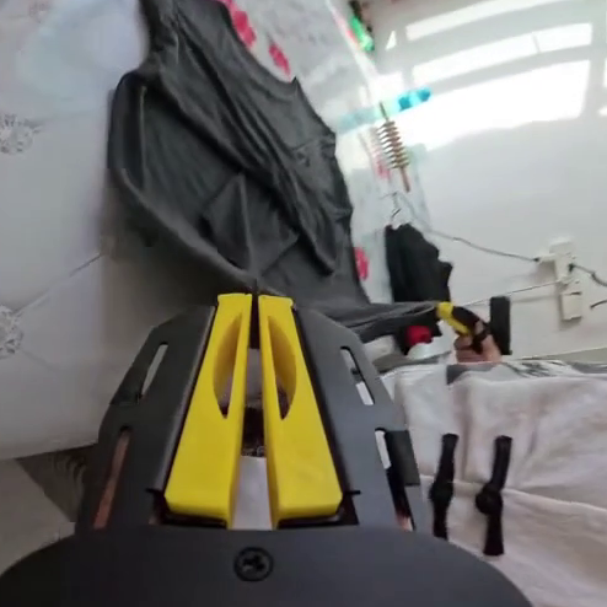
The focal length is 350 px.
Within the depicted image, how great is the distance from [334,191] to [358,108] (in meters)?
0.632

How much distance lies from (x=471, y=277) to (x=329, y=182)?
1.103 m

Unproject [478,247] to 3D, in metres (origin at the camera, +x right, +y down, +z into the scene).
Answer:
(0.823, -0.256, 1.503)

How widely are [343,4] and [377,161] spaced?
1166mm

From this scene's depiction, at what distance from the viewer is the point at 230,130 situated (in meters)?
0.422

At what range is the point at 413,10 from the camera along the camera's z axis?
1.646m

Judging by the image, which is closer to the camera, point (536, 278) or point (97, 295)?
point (97, 295)

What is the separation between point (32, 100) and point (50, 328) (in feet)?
0.622

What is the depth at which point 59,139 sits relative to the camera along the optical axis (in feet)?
0.713

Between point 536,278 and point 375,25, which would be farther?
point 375,25

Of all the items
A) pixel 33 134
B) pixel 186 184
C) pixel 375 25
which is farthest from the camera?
pixel 375 25

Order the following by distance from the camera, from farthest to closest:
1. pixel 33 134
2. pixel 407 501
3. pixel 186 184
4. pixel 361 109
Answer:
pixel 361 109, pixel 186 184, pixel 33 134, pixel 407 501

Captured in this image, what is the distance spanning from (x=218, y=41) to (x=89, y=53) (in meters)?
0.259

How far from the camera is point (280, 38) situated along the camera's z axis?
658mm

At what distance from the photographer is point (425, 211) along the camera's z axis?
63.69 inches

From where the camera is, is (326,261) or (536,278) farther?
(536,278)

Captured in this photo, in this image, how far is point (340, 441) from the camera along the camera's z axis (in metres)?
0.074

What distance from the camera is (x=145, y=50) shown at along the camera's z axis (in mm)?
304

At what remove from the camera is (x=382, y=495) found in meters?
0.064

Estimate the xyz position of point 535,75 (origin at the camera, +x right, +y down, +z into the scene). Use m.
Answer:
(1.204, -1.117, 1.300)

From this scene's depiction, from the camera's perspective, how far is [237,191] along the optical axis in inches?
16.24

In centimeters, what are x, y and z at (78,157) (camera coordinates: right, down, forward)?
(-18.5, -12.3, 23.3)

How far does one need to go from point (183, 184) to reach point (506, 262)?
4.990 feet
